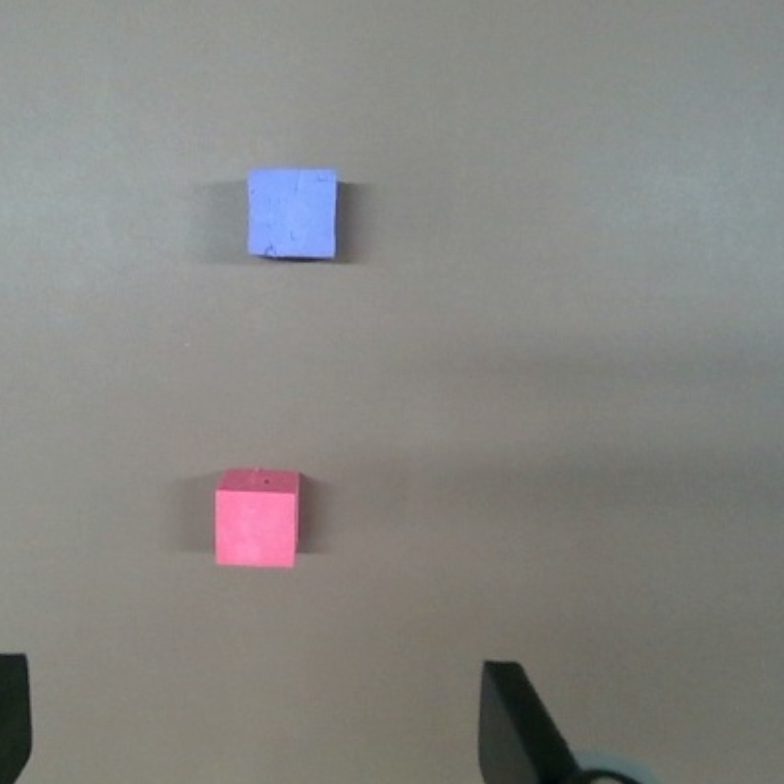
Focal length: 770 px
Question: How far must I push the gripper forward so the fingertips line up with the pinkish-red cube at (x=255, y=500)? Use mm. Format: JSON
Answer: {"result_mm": 401}

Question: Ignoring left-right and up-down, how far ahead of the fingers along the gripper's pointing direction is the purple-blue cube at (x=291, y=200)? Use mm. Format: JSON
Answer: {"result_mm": 378}

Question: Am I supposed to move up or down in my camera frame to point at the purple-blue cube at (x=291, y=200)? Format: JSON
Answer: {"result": "up"}

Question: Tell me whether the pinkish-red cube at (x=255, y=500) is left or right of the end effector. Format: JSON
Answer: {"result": "left"}

